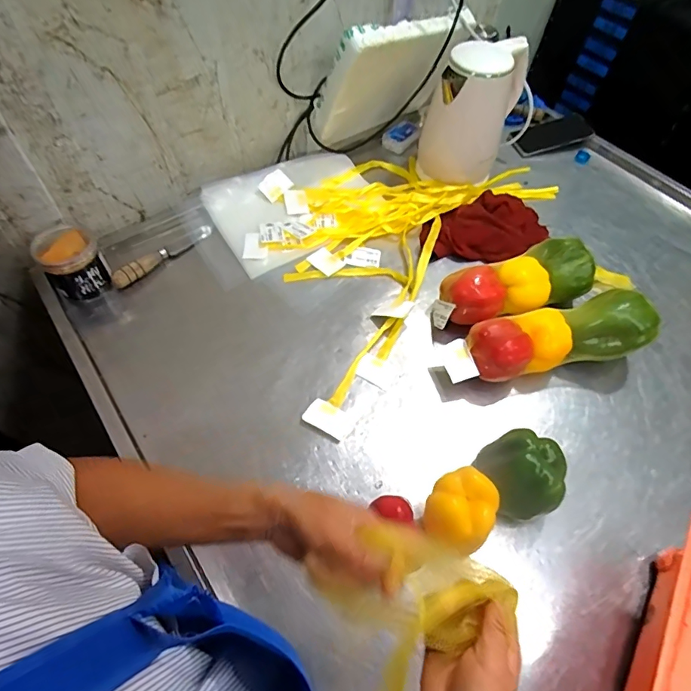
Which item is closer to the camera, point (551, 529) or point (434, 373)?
point (551, 529)

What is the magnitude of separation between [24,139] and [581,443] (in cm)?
85.8

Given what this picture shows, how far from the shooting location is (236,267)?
74.8 cm

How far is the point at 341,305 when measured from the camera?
0.73 metres

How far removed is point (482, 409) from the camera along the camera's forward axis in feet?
2.11

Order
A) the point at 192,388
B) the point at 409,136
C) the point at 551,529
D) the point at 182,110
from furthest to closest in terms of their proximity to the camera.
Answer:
the point at 409,136 > the point at 182,110 > the point at 192,388 > the point at 551,529

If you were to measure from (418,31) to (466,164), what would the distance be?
23.2cm

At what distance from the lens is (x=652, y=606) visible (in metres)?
0.50

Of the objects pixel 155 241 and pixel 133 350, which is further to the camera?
pixel 155 241

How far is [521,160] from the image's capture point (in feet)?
3.11

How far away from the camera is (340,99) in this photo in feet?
2.62

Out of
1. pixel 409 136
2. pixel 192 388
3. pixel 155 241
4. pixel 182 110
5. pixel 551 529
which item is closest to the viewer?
pixel 551 529

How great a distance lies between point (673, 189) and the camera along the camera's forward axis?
89.2cm

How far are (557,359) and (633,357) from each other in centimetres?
14.9

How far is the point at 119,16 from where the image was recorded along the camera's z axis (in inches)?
23.06

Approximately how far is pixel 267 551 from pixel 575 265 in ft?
1.91

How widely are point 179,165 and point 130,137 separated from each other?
9.4cm

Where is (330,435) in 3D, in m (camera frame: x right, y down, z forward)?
(-0.021, 0.120, 0.610)

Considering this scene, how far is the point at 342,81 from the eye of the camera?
754mm

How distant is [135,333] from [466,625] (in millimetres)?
595

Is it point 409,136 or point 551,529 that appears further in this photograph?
point 409,136

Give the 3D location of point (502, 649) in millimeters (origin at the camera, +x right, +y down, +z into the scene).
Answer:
(112, 217, 327)

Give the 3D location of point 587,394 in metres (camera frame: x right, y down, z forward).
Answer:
(0.349, 0.070, 0.661)
